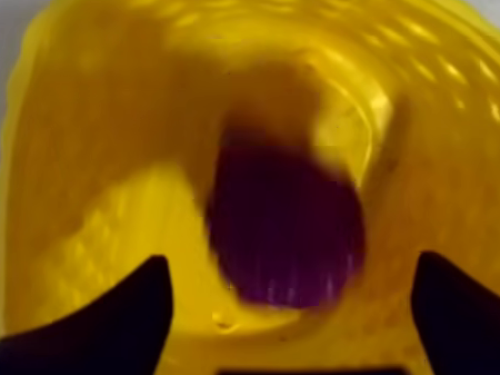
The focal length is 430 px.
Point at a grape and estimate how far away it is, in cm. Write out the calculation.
Location: (283, 233)
Edge pixels: (277, 305), (294, 152)
Apparent size = √((294 - 277)² + (305 - 152)²) = 154 px
True size ≈ 7.8 cm
Depth = focal length × true size / apparent size = 430 × 7.8 / 154 = 21.8 cm
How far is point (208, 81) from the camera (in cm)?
21.9
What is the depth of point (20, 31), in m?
0.212
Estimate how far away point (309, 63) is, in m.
0.216
